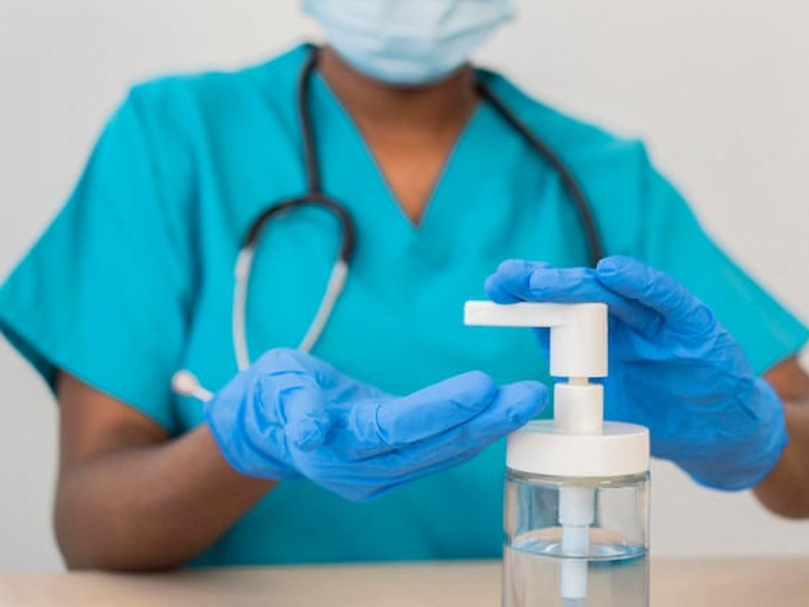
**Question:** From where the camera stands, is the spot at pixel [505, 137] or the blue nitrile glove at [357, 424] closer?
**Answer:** blue nitrile glove at [357, 424]

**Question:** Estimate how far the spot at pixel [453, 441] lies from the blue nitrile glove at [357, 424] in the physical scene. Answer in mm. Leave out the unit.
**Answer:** 57

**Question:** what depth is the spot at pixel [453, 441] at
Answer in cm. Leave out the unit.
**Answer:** 107.5

